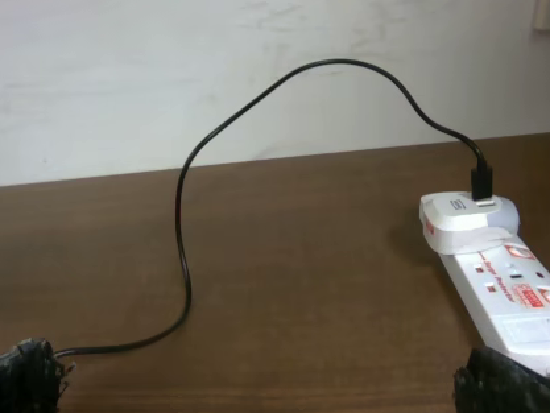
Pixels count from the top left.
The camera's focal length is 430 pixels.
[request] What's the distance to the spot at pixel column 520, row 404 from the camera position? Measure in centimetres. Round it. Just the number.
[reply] 8
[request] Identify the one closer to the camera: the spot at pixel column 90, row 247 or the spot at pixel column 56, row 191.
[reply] spot at pixel column 90, row 247
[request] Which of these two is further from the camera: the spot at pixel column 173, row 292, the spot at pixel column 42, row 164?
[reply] spot at pixel column 42, row 164
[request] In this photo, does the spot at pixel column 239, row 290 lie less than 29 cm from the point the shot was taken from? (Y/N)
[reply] N
